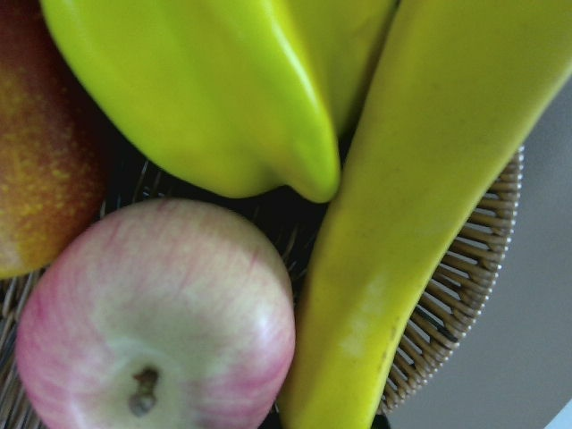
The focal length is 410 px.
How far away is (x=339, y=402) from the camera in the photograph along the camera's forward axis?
121 millimetres

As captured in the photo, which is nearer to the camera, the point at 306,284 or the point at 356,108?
the point at 356,108

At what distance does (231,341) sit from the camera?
101 mm

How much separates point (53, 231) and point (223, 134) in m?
0.05

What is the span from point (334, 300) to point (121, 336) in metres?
0.05

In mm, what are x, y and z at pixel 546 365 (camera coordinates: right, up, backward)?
(144, -85, -227)

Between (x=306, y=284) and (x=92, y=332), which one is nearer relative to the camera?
(x=92, y=332)

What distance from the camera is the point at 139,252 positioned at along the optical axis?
99mm

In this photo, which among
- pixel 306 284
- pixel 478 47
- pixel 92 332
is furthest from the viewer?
pixel 306 284

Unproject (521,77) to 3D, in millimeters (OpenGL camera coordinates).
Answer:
(44, 26, -78)

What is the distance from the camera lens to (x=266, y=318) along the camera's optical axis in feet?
0.35

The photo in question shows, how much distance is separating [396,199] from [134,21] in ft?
0.21

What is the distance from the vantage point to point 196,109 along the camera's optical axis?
88 mm

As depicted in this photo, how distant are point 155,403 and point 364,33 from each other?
10.1 centimetres

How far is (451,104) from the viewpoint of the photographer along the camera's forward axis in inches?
3.24

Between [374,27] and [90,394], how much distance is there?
108 mm

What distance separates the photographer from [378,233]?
98 mm

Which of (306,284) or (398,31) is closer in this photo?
(398,31)

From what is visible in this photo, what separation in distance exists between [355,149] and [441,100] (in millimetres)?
21

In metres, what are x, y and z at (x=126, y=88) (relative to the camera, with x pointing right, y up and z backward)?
(-0.033, 0.026, -0.085)

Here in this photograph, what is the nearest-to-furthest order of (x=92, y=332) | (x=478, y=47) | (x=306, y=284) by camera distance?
(x=478, y=47) → (x=92, y=332) → (x=306, y=284)

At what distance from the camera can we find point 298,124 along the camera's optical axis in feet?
0.27

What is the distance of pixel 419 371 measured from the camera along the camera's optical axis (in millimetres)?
156
